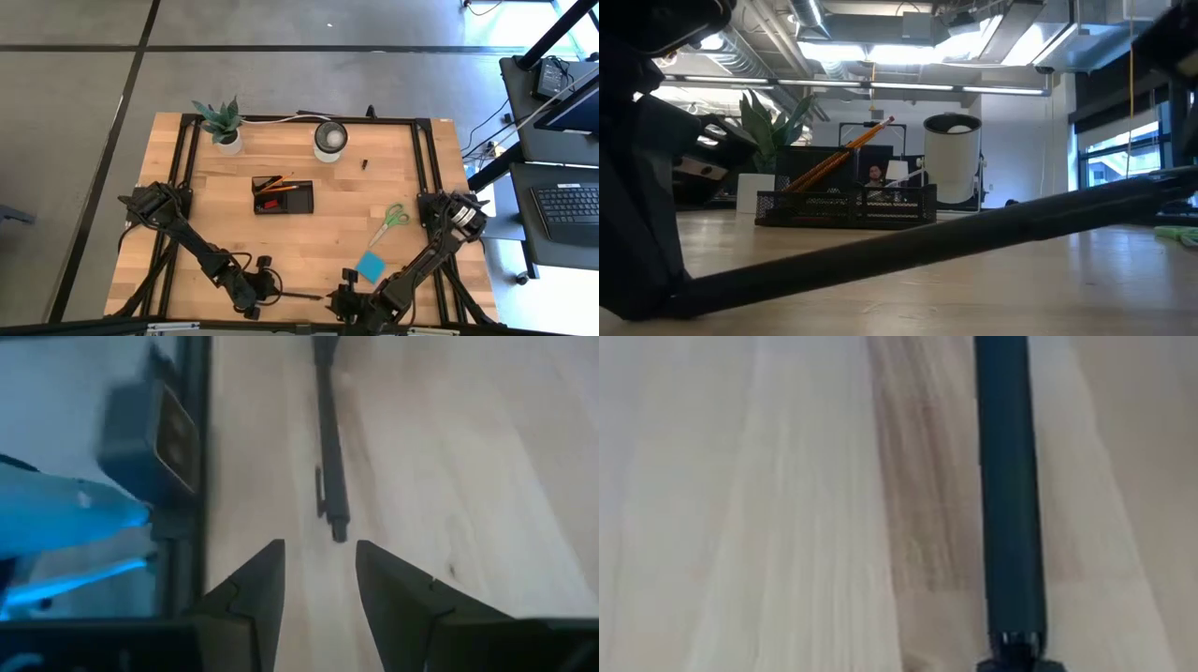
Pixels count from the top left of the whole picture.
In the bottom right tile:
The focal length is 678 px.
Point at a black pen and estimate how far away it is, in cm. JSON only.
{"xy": [996, 407], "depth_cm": 13.6}
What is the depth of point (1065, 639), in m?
0.122
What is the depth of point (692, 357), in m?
0.143
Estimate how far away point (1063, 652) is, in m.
0.121
